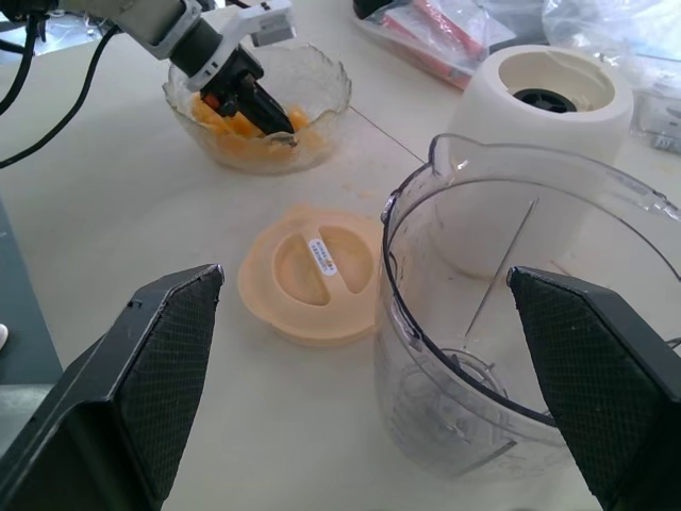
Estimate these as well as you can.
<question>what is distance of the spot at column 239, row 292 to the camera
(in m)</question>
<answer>0.320 m.</answer>
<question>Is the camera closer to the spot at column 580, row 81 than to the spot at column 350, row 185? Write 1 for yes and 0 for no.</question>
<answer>1</answer>
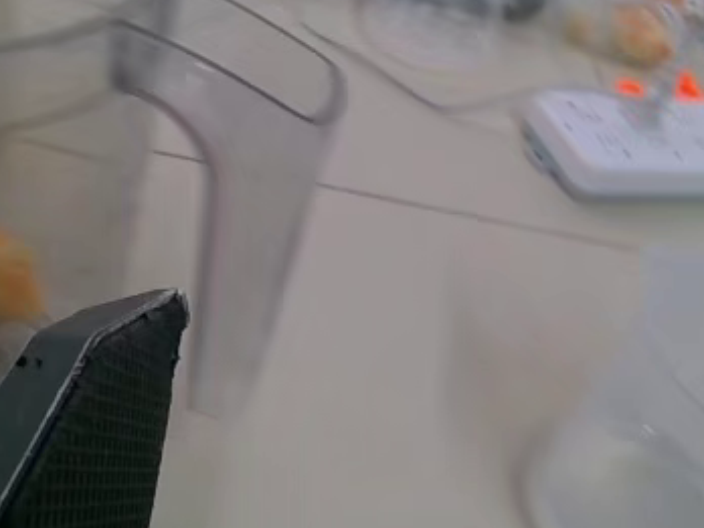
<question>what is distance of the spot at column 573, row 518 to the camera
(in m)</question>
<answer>0.316 m.</answer>
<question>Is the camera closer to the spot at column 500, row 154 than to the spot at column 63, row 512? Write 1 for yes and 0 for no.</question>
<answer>0</answer>
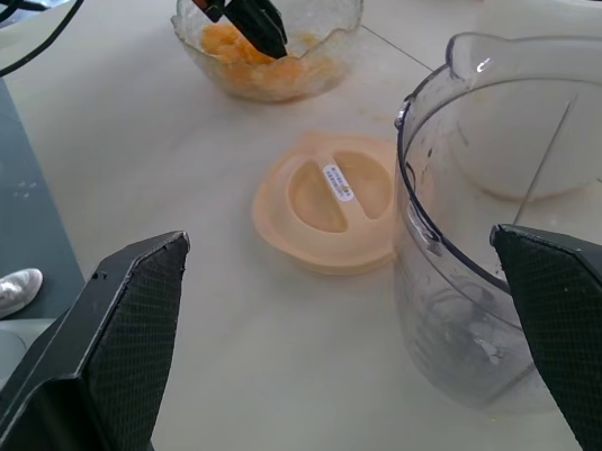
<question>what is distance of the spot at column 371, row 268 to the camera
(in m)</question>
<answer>0.314 m.</answer>
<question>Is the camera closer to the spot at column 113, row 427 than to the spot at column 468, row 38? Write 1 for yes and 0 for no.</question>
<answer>1</answer>
